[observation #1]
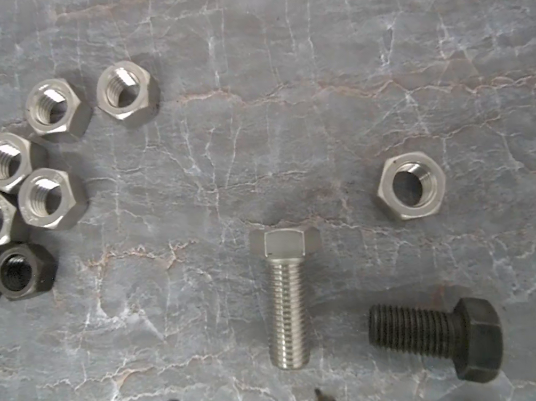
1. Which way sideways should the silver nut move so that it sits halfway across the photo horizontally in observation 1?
right
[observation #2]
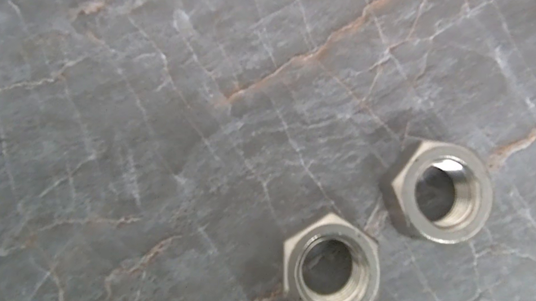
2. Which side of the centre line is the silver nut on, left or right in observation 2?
right
